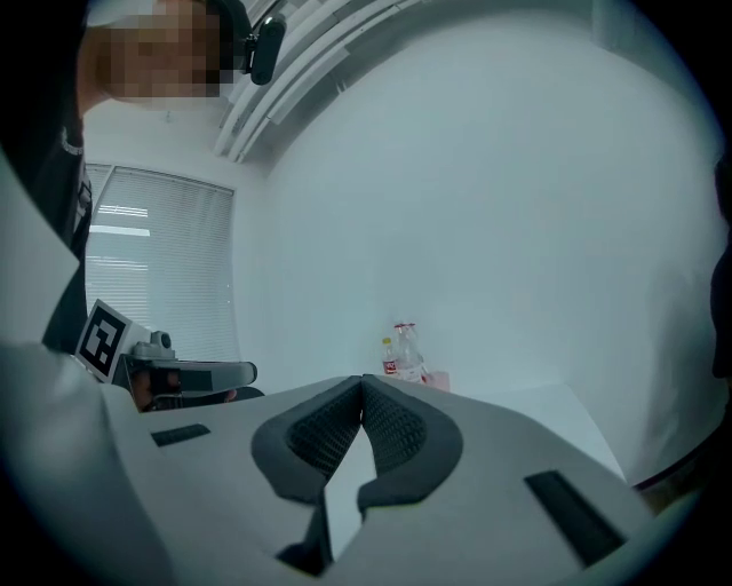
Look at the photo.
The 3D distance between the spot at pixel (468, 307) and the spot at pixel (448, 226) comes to 10.5in.
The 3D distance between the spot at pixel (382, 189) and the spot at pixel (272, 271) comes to 36.2in.
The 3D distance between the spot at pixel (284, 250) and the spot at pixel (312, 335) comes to 23.6in.
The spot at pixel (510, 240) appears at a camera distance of 16.0in.
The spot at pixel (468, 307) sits 19.0in from the camera.
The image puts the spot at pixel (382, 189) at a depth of 25.9in.
